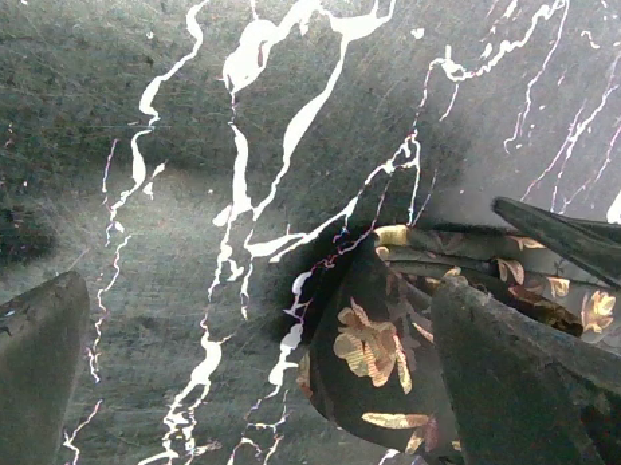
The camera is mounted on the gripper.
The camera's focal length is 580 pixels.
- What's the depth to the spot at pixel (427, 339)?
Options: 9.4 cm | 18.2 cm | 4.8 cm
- 18.2 cm
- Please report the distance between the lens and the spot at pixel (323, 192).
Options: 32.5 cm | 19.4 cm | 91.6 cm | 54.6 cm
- 19.4 cm
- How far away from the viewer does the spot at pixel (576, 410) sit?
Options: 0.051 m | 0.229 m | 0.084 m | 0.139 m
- 0.084 m
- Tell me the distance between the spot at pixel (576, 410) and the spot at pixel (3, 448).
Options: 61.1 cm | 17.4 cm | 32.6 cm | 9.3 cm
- 9.3 cm
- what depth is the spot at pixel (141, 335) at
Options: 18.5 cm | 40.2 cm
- 18.5 cm
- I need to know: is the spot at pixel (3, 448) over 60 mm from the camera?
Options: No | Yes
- Yes
